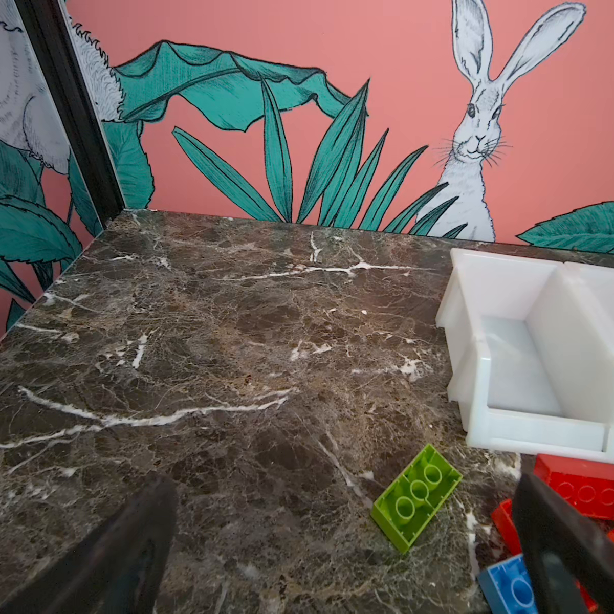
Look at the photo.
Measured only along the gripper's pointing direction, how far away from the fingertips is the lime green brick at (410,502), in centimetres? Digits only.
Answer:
9.0
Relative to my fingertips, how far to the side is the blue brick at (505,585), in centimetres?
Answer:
right 10.2
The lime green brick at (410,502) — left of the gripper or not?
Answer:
No.
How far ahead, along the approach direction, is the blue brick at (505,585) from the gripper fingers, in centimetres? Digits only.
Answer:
5.2
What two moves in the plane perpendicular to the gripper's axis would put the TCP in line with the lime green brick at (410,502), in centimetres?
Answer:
right 4.9 / down 13.6
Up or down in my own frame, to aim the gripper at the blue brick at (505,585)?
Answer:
down
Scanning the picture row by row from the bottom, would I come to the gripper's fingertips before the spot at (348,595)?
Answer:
No.
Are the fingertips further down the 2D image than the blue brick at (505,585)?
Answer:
No.
